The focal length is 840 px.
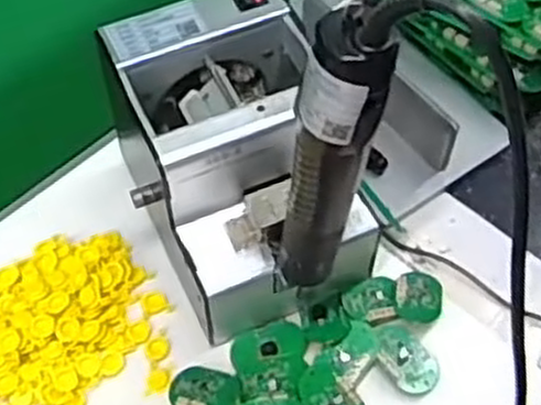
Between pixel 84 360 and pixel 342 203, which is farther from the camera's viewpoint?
pixel 84 360

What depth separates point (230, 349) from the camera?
1.872ft

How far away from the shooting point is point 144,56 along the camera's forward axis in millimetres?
541

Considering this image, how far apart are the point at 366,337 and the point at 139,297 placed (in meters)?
0.16

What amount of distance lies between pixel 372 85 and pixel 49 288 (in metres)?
0.31

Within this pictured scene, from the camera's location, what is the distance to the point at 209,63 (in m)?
0.56

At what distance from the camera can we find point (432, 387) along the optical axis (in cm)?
55.9

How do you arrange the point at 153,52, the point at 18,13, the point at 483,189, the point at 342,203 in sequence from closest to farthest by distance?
the point at 342,203
the point at 153,52
the point at 483,189
the point at 18,13

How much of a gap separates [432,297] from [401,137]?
0.14 metres

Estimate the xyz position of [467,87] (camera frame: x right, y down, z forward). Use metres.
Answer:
(0.162, -0.095, 0.698)

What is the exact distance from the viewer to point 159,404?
551mm

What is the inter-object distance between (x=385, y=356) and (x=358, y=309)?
36 mm

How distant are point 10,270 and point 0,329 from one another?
5.4 cm

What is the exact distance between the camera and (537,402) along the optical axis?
1.839 feet

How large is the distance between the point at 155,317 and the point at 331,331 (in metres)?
0.12

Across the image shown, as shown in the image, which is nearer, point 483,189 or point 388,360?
point 388,360

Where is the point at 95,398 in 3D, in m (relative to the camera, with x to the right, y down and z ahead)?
(-0.117, 0.131, 0.557)

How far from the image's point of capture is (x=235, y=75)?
59.1 cm

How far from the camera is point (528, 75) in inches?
26.05

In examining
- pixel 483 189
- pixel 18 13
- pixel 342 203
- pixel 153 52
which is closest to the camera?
pixel 342 203

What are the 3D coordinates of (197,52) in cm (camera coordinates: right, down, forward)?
(-4.7, -9.8, 55.5)

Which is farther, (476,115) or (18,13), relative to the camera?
(18,13)

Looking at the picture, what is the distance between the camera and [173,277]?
1.993 ft
